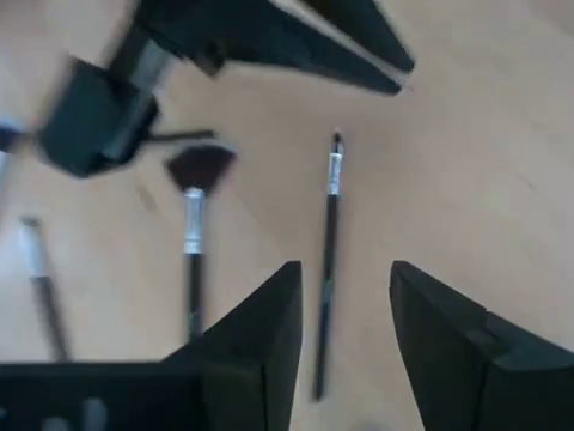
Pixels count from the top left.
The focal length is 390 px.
<question>If the silver ferrule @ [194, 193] were pushed to the right in the image, would it end up nearer the photo's centre?</question>
<answer>yes</answer>
<question>Counting pixel columns from the left edge, does the silver ferrule come before the middle column?</question>
<answer>yes</answer>
